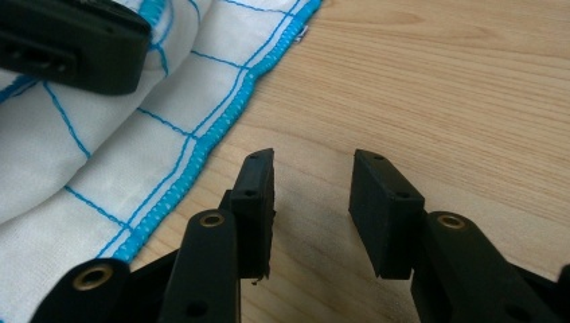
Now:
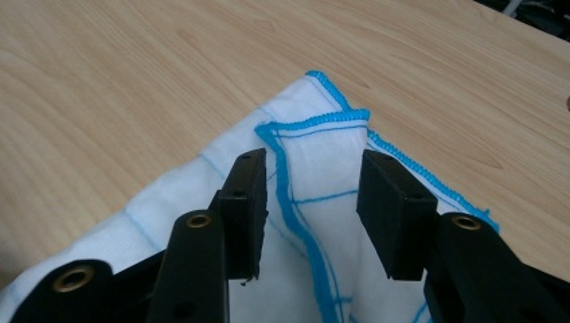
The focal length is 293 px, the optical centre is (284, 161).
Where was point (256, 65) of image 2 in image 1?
out of view
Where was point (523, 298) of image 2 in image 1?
on the gripper
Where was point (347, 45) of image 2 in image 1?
out of view
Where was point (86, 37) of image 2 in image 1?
out of view
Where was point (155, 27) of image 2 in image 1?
out of view
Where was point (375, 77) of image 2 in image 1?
out of view
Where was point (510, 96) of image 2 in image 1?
out of view
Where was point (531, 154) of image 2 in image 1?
out of view
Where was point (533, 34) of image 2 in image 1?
out of view
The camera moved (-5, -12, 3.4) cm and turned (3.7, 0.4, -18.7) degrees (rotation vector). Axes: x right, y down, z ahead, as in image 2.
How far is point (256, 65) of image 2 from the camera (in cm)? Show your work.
Match in image 1: out of view, so can't triangulate
Depth ~ 21.3 cm
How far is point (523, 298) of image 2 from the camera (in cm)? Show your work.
Match in image 1: it moves with the camera, so can't triangulate
Depth ~ 4.8 cm
